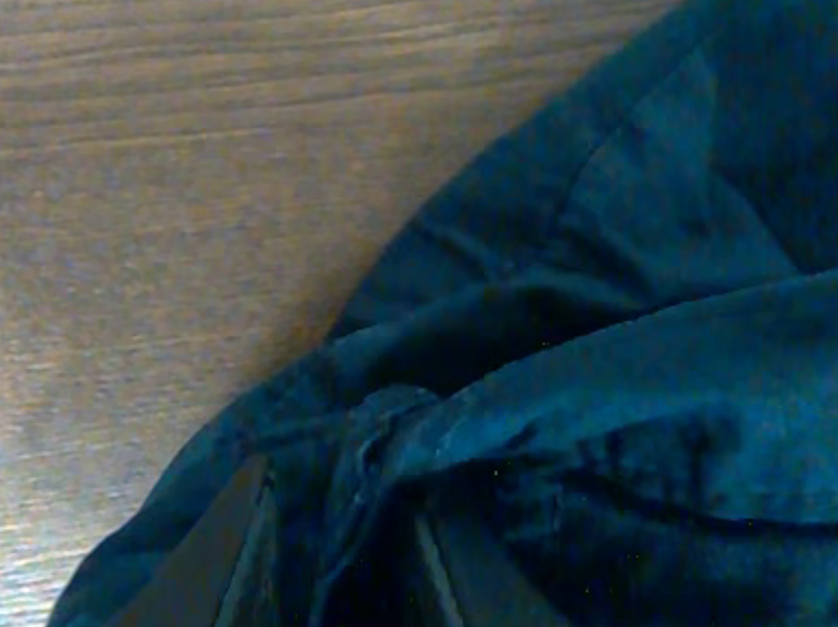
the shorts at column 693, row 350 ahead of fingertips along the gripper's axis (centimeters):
6.9
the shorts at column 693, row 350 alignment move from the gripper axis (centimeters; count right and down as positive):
[8.4, 2.5]
